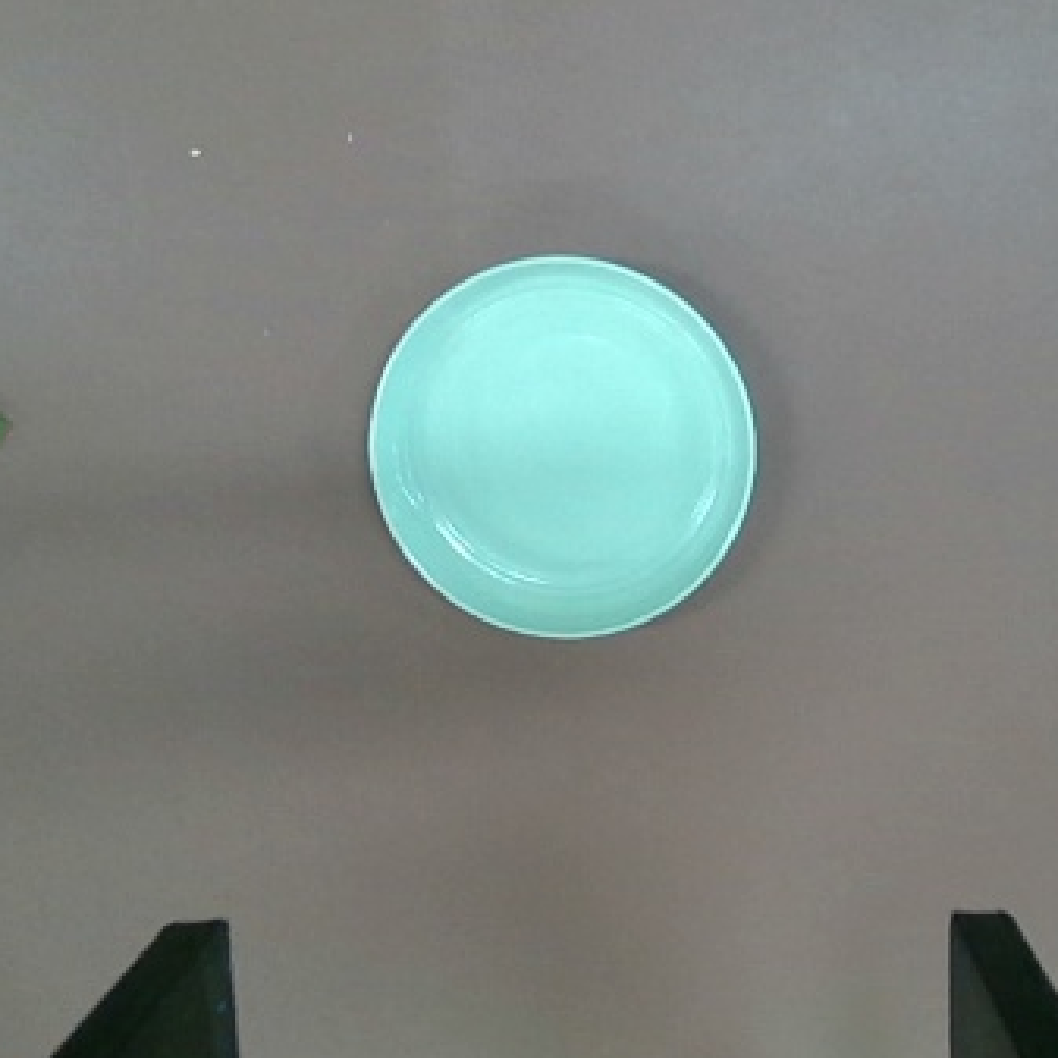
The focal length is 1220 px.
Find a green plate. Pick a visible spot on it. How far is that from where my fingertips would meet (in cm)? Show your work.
Where the fingertips would meet: at (593, 937), depth ≈ 16.4 cm
Green plate: at (560, 444), depth ≈ 64.5 cm
Forward = object depth - fingertip depth = 64.5 - 16.4 = 48.1 cm
Right of the fingertips ≈ -4.9 cm
Down from the fingertips ≈ -8.7 cm
Straight-line distance = √(forward² + right² + down²) = √(48.1² + (-4.9)² + (-8.7)²) = 49.1 cm
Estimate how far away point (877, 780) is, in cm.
67.5
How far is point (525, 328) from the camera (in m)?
0.633
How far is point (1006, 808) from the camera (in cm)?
67.6
